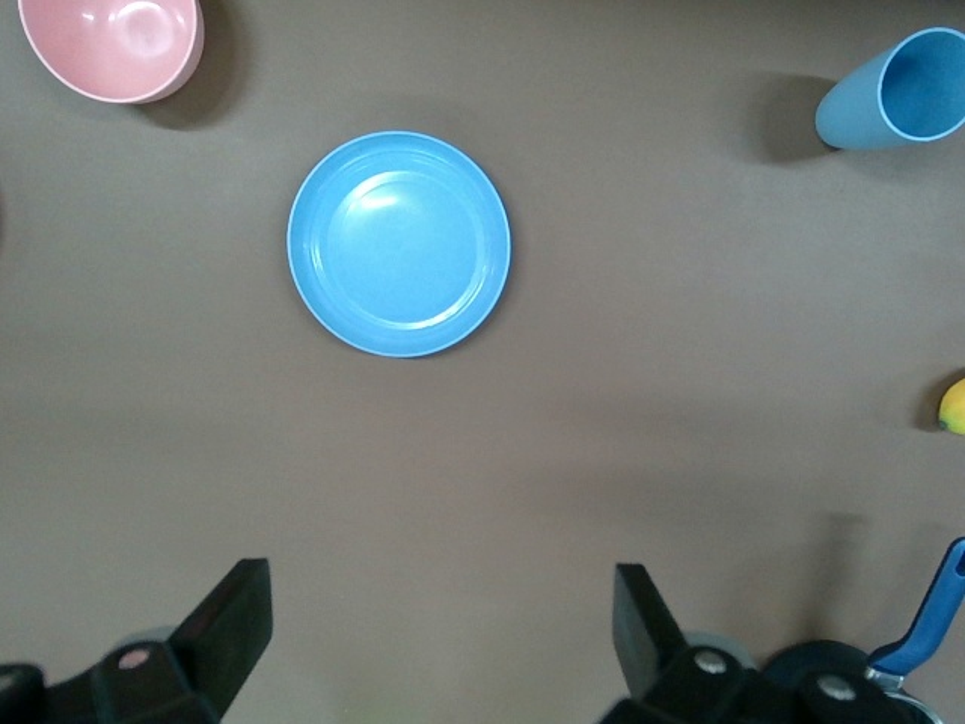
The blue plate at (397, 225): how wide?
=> 20.0 cm
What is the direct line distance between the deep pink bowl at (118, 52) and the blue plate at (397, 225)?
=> 27.5 cm
